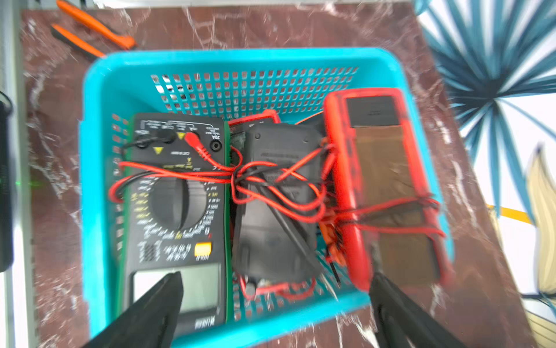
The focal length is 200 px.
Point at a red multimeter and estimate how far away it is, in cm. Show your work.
Location: (379, 172)
Opposite edges: (336, 199), (426, 179)
Apparent span = √((426 - 336)² + (199 - 179)²) = 92 px
Physical span ≈ 8.7 cm
Distance from the camera = focal length · physical span / apparent span = 200 · 8.7 / 92 = 18.9 cm
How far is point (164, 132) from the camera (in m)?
0.15
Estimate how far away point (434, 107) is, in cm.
39.3
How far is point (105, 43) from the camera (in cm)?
29.0
